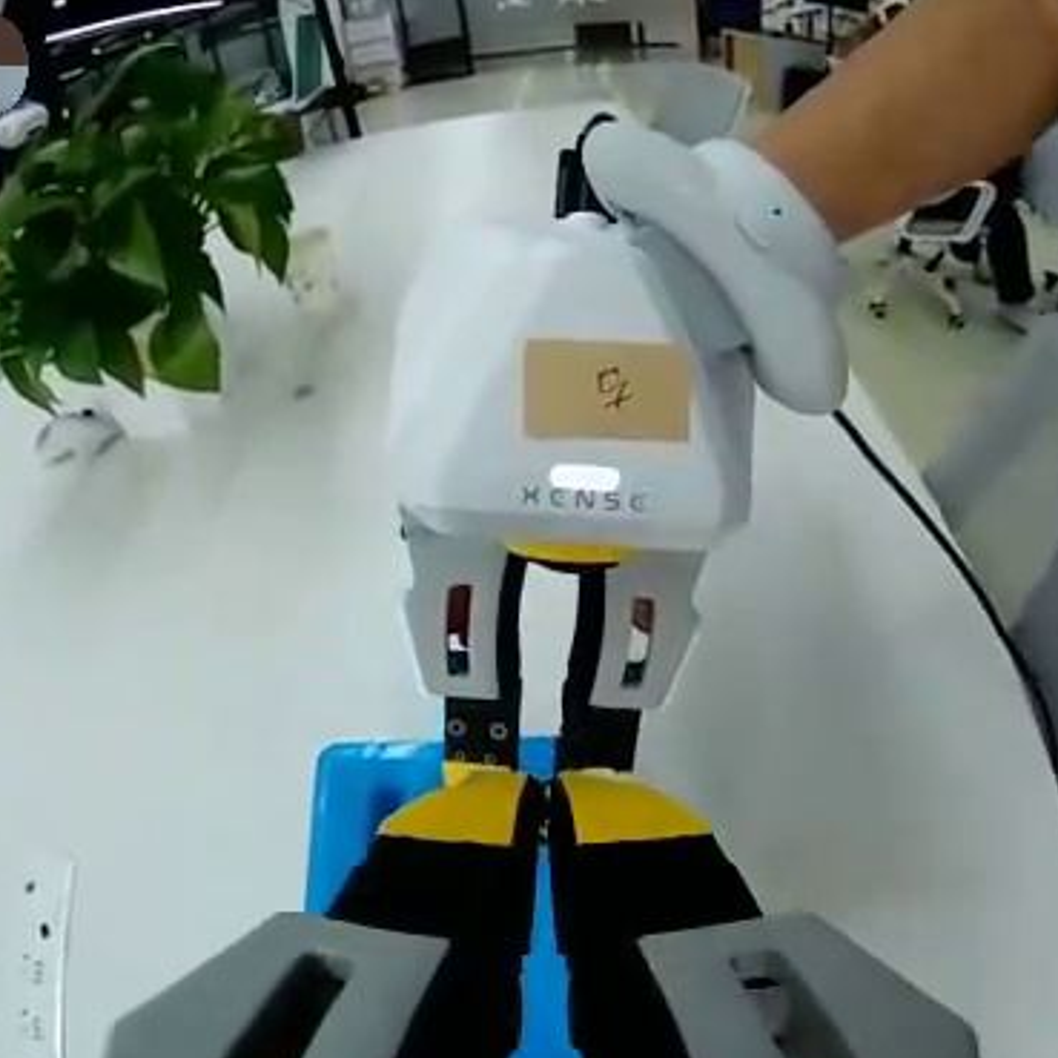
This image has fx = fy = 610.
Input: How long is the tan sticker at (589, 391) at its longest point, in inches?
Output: 1.0 inches
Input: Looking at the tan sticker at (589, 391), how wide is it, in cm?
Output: 1.5 centimeters
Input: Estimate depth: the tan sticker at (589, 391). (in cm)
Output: 9.0 centimeters
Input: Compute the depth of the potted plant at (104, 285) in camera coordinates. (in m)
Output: 0.332 meters
